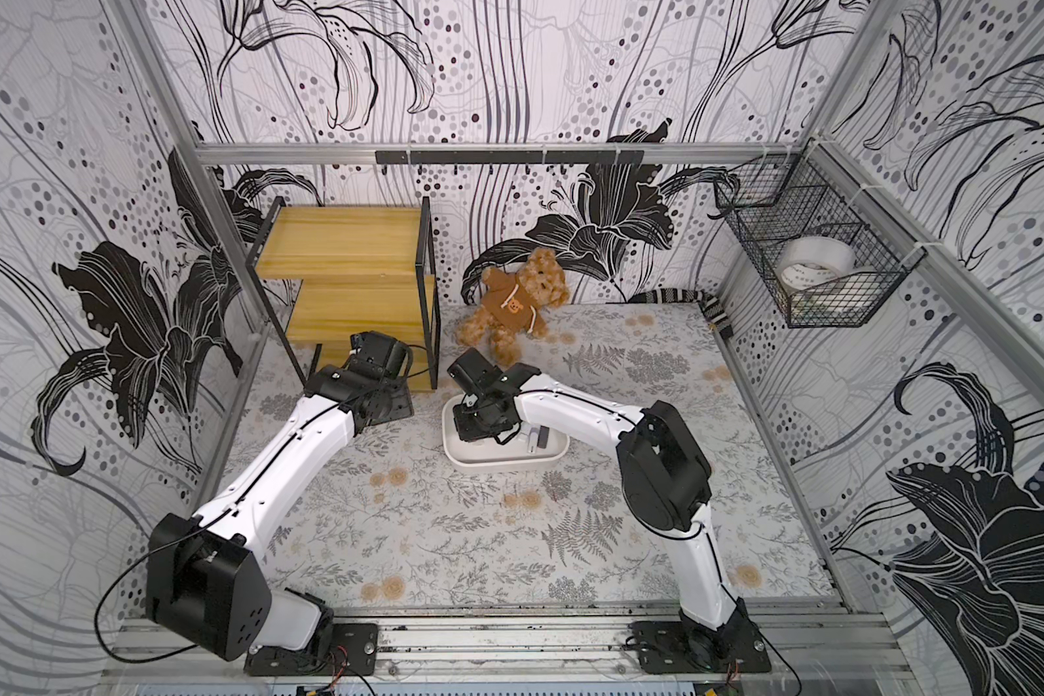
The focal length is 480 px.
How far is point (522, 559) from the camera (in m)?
0.844
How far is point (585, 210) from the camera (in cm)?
107.6
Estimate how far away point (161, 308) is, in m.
0.865
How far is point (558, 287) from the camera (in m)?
1.134
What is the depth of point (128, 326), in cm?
78.8
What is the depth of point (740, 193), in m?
1.041
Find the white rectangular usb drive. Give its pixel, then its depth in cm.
(539, 520), 88.5 cm
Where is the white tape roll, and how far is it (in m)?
(808, 259), 0.729 m
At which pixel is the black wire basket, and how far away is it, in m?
(803, 219), 0.917 m
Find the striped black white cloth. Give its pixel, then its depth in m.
(712, 307), 1.231 m
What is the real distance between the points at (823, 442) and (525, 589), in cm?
63.4
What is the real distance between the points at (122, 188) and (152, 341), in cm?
25.5
